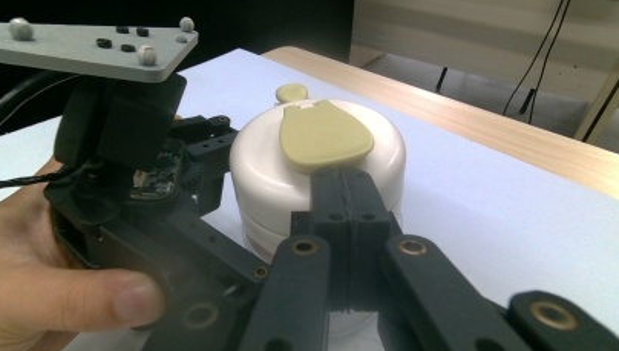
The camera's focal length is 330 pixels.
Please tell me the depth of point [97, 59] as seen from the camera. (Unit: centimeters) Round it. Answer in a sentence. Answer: The distance from the camera to point [97, 59] is 10 cm.
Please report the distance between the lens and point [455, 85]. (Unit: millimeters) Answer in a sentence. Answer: Point [455, 85] is at a depth of 1805 mm.
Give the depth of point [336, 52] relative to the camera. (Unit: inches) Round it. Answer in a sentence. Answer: Point [336, 52] appears at a camera distance of 51 in.
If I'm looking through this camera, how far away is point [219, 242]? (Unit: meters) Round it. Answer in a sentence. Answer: The z-distance from the camera to point [219, 242] is 0.12 m.
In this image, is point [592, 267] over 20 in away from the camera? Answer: no
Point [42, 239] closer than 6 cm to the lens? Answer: no
